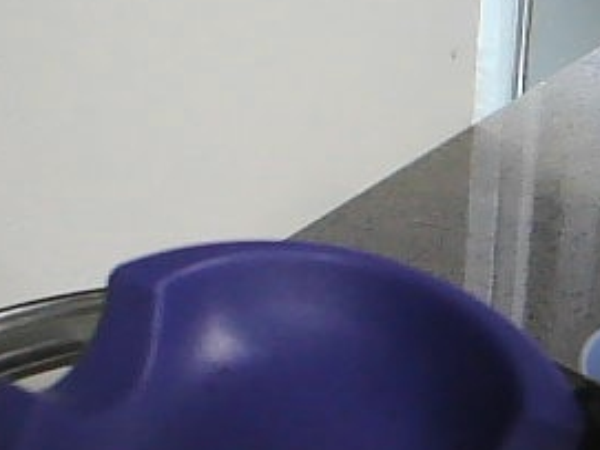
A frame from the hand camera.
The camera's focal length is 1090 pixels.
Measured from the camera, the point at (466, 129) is 82.9 cm away.
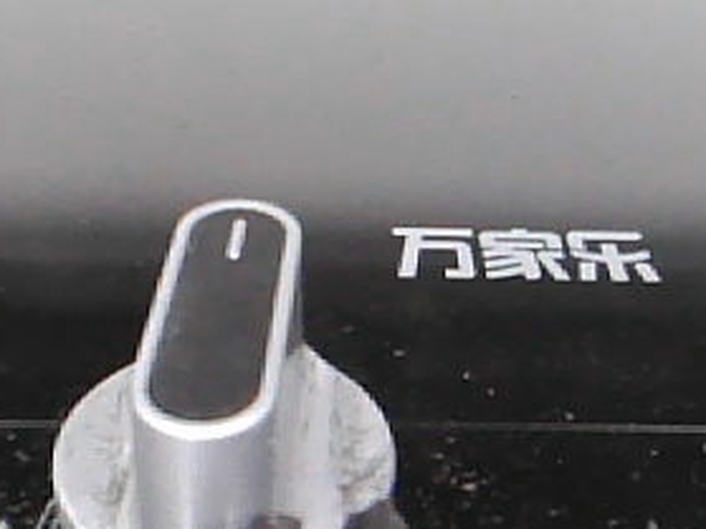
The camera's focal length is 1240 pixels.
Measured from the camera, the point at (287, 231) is 15.8 cm away.
